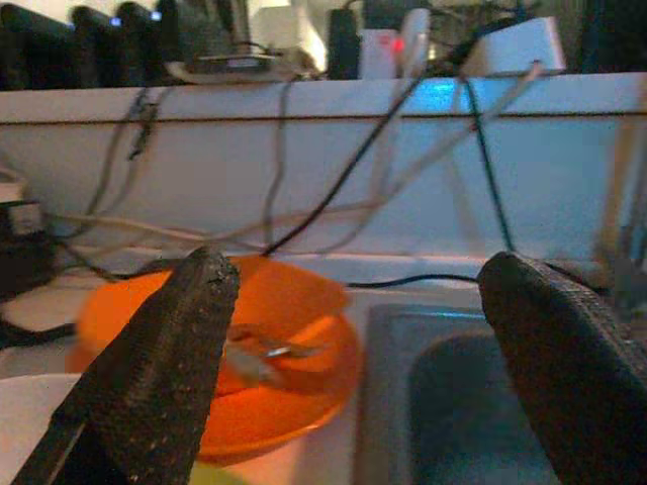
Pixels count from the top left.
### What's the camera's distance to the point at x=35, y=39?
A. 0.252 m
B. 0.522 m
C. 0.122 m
B

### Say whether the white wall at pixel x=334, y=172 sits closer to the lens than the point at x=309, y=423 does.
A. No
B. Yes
A

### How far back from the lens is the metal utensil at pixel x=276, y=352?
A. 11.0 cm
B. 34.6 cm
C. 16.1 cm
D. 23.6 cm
D

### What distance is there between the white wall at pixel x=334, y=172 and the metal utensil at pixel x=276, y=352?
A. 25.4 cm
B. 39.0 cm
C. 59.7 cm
A

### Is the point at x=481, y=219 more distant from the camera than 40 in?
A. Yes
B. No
B

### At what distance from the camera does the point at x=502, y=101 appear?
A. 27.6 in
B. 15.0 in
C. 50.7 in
B

